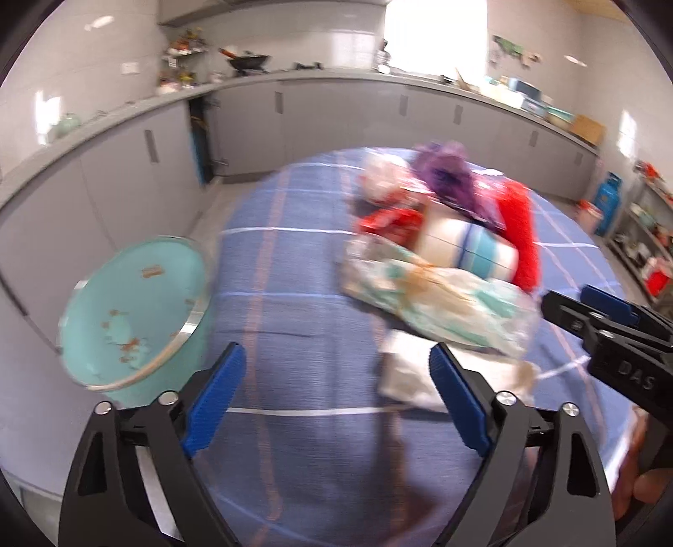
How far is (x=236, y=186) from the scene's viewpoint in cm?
170.8

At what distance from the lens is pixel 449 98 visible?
4.512ft

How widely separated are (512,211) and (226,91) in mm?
1784

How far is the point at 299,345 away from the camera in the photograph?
0.168 m

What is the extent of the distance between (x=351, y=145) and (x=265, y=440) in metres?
1.820

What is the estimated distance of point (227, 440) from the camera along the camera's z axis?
0.399ft

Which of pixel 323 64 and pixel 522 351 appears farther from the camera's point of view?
pixel 323 64

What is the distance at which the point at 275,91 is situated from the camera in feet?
4.309

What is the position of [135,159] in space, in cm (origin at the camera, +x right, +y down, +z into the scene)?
(-73.5, -42.8, 66.4)

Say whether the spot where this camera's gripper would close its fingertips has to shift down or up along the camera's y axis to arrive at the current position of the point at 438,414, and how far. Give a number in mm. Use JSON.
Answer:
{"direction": "down", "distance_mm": 48}

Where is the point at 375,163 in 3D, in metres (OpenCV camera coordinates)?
(0.046, -0.134, 0.284)

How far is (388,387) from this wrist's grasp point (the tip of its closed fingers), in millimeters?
42

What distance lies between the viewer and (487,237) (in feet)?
0.631

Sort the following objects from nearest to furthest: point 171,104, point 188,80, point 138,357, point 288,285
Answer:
point 288,285 < point 138,357 < point 171,104 < point 188,80

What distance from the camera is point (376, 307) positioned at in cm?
19.9

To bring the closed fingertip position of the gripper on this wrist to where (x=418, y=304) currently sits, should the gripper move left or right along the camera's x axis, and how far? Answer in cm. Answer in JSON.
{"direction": "right", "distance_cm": 5.6}

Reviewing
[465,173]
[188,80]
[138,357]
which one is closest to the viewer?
[465,173]

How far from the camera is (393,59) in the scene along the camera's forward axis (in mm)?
1574

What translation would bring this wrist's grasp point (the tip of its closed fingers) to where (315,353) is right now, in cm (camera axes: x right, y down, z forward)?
(-1.4, 1.5, 3.3)

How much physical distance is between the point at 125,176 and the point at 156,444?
0.979m

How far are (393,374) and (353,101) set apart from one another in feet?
5.710

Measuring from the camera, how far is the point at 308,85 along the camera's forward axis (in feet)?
4.289

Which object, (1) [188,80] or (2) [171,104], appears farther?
(1) [188,80]

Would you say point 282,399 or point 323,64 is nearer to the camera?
point 282,399

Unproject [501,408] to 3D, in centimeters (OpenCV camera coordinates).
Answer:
(5.1, 4.1, 6.1)

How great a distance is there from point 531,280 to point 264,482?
27.6 centimetres

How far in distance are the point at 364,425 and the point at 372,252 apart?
125 mm
